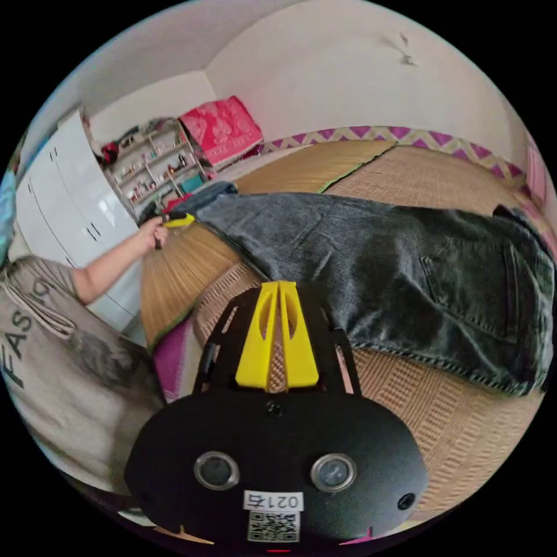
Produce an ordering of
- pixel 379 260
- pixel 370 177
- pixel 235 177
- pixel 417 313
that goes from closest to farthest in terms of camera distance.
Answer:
1. pixel 417 313
2. pixel 379 260
3. pixel 370 177
4. pixel 235 177

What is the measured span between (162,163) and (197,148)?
665 millimetres

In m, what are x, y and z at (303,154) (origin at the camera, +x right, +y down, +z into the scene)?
(0.221, -1.248, 1.290)

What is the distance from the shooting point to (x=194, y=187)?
240.6 cm

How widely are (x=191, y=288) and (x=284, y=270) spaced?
256 mm

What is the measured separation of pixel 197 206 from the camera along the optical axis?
31.04 inches

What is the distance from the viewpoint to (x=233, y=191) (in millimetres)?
821

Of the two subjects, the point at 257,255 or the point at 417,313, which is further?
the point at 257,255

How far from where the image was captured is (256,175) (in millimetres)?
1143

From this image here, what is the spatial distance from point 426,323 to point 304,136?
2690mm

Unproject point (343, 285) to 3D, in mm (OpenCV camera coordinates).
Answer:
(109, -1, 277)

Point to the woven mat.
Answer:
[463, 419]

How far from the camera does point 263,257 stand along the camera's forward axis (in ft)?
1.30

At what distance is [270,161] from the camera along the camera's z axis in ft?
5.14

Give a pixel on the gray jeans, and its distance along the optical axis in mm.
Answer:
[371, 255], 297 mm

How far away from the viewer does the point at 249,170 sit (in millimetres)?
1474

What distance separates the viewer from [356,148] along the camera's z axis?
3.373ft

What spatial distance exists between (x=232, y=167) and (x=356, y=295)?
2957 mm

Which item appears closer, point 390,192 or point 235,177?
point 390,192
